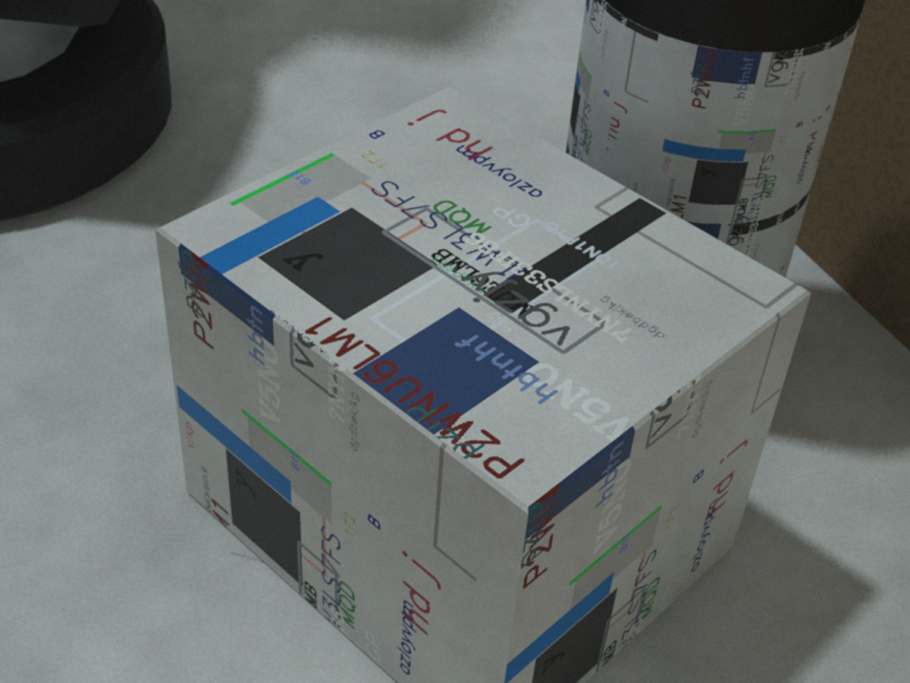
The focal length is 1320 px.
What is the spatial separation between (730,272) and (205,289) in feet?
0.378

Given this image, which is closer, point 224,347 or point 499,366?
point 499,366

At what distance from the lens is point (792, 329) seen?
0.293m

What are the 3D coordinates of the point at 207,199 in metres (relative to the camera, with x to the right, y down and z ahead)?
(-0.084, -0.048, 0.448)

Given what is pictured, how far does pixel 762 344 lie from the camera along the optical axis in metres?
0.283

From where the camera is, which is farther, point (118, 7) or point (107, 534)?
point (118, 7)

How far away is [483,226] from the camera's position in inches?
11.77

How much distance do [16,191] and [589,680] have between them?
0.242 m

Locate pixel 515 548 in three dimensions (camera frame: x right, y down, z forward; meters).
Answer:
(0.011, 0.038, 0.246)

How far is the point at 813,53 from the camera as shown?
0.310 meters

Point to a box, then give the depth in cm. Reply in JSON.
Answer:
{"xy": [471, 391], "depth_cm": 25.9}

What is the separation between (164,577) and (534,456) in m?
0.126

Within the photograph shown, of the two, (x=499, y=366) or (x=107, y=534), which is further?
(x=107, y=534)

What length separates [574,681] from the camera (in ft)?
1.008

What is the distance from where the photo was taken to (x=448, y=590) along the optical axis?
27.2cm

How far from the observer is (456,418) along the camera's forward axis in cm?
25.3

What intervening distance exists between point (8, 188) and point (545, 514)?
25.2 cm

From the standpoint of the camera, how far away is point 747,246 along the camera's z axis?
34.6 centimetres
